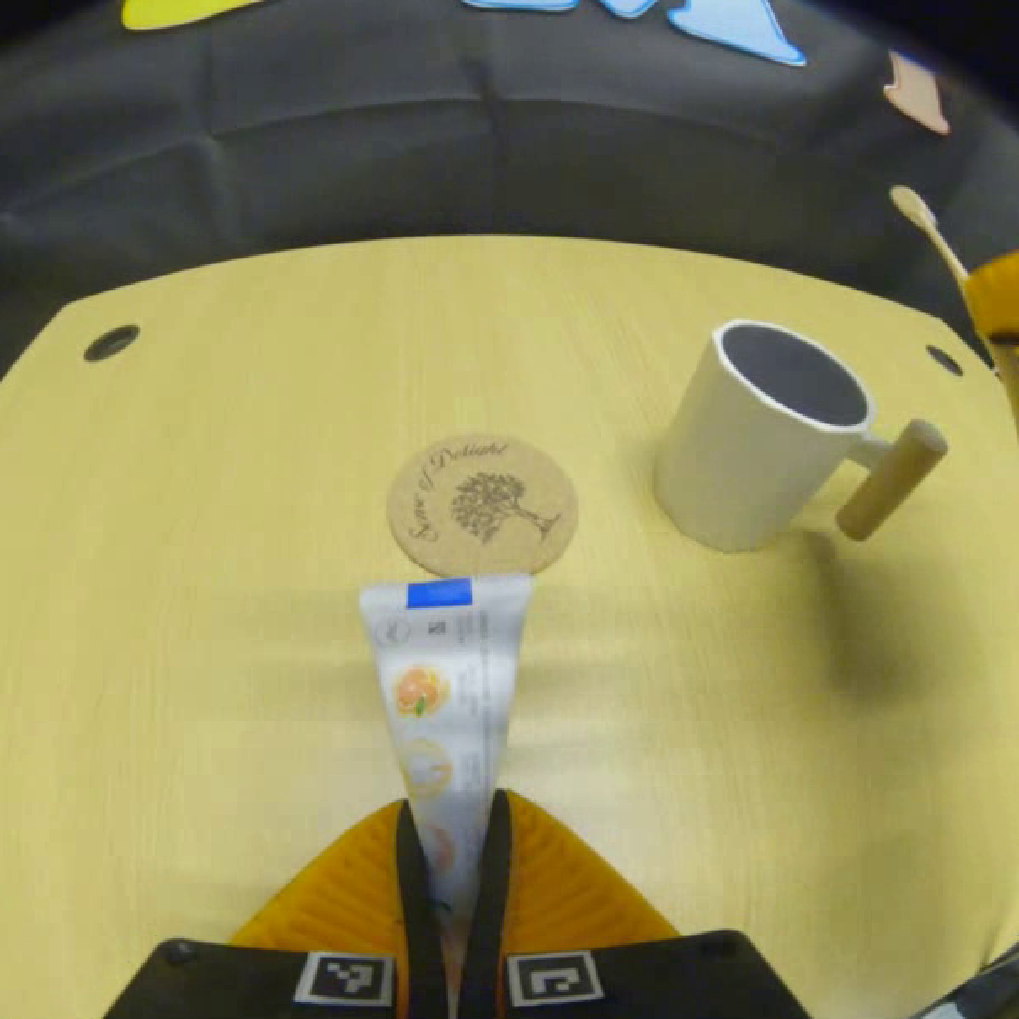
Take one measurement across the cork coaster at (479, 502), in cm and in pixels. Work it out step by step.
True size ≈ 12.2 cm
Edge pixels: (387, 510), (574, 498)
Size in pixels = √((574 - 387)² + (510 - 498)²) = 187 px
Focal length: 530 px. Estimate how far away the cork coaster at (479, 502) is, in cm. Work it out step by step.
Distance = focal length · true size / size in pixels = 530 · 12.2 / 187 = 34.6 cm
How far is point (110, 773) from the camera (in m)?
0.243
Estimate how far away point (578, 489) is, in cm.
34.8
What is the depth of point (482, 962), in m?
0.067
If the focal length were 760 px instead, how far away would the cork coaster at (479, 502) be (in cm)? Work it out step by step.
Distance = focal length · true size / size in pixels = 760 · 12.2 / 187 = 49.6 cm
